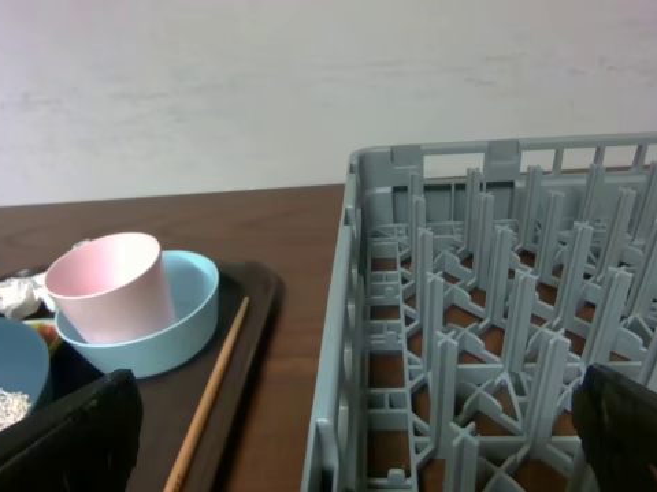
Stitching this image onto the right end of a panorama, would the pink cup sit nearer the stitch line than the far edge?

yes

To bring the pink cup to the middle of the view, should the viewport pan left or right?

left

